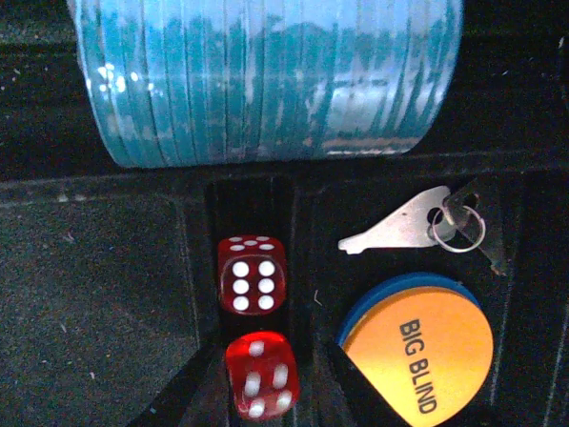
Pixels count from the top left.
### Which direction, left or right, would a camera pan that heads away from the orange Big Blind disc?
Left.

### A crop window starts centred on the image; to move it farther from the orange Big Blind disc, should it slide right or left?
Left.

